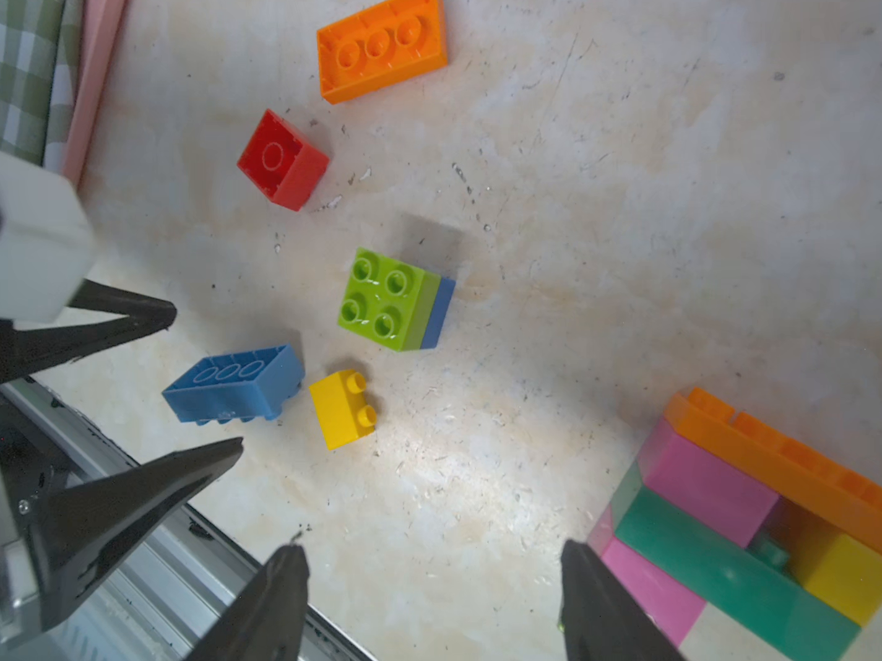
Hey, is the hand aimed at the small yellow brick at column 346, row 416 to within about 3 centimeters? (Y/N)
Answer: N
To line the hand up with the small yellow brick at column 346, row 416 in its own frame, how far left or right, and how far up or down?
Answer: left 42 millimeters / down 38 millimeters
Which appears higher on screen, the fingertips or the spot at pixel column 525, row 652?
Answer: the fingertips
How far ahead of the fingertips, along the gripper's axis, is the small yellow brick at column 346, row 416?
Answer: roughly 91 millimeters
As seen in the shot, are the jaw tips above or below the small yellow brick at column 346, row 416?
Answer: below
